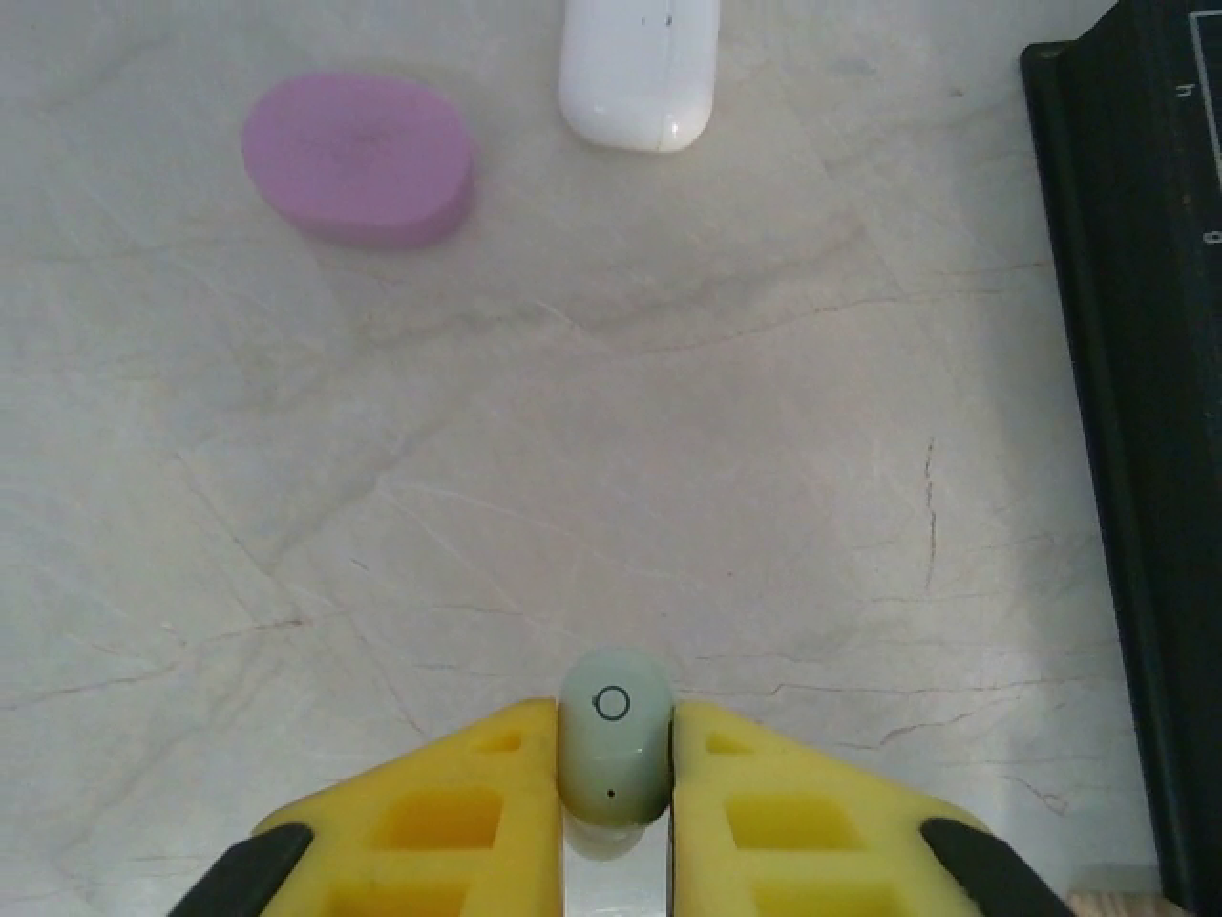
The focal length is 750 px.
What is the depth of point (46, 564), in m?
0.21
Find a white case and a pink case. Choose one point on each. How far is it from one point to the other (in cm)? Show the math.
White case: pixel (638, 69), depth: about 20.7 cm
Pink case: pixel (359, 157), depth: about 19.4 cm
Difference across the image: about 7.9 cm
Depth difference = 20.7 - 19.4 = 1.3 cm
Distance = sqrt(difference across the image^2 + depth difference^2) = sqrt(7.9^2 + 1.3^2) = 8.0 cm
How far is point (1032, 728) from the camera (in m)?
0.22
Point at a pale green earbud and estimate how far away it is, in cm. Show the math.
Pixel: (613, 755)
Edge pixels: (616, 650), (616, 826)
Apparent span = 826 - 650 = 176 px
True span: about 1.9 cm
Distance = focal length * true span / apparent span = 750 * 1.9 / 176 = 8.1 cm
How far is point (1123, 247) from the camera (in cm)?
21.0
